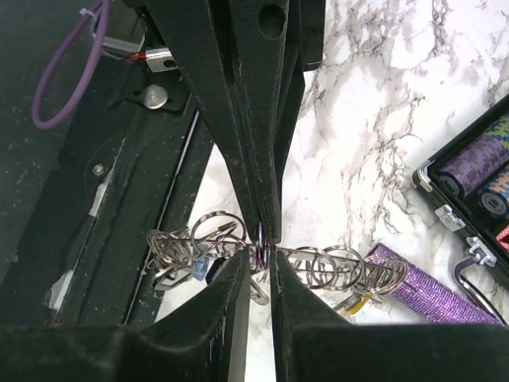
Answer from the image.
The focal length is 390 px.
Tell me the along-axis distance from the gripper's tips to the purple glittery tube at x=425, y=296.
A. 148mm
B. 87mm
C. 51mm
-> B
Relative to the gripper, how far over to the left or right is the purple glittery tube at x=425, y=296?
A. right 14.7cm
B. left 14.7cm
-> A
